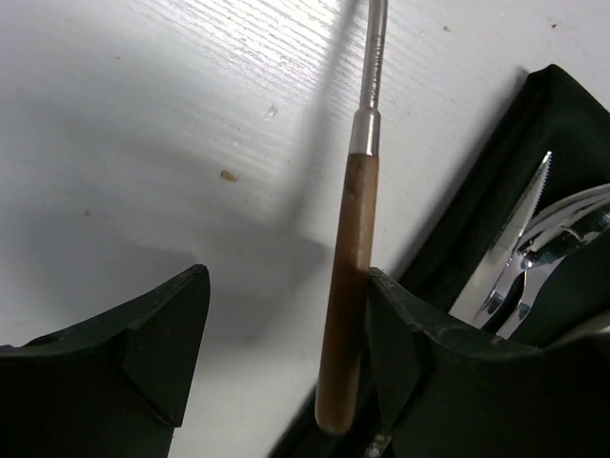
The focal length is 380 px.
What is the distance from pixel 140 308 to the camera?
0.099 m

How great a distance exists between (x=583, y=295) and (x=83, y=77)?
27.5cm

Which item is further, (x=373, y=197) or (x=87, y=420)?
(x=373, y=197)

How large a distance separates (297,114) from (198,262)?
0.070 meters

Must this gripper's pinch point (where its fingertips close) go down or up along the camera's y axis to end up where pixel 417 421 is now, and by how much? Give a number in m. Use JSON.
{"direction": "down", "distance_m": 0.023}

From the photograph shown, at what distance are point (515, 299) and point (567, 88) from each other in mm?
108

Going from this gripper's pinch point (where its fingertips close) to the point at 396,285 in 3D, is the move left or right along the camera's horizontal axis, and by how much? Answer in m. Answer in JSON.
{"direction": "right", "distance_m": 0.036}

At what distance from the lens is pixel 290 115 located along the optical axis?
0.453 feet

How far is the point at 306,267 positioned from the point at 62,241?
9.6cm

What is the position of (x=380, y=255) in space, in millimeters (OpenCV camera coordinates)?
(39, 11, 177)

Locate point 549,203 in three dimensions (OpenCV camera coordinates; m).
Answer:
(0.116, -0.013, 0.170)

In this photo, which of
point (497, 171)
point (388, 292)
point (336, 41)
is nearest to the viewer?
point (388, 292)

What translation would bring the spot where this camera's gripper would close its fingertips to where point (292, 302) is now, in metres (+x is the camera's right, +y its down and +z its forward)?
(0.003, 0.016, 0.024)

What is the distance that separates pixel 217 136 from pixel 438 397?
0.107 metres

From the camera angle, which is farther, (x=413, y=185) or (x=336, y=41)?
(x=413, y=185)

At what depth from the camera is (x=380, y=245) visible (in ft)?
0.572

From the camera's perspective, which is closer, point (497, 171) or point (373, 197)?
point (373, 197)

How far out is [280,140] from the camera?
0.141 metres

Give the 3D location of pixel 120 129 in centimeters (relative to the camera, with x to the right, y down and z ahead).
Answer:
(-5.9, -3.4, 12.4)

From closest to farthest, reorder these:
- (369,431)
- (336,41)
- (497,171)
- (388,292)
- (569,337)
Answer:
1. (388,292)
2. (336,41)
3. (497,171)
4. (369,431)
5. (569,337)

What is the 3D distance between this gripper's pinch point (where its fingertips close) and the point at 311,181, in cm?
3.9

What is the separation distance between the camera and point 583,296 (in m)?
0.223

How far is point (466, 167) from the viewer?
0.559 ft

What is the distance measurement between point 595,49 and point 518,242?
9.1cm

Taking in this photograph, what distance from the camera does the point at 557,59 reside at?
0.526 feet

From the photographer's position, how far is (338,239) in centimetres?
13.0

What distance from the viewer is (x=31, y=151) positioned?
119mm
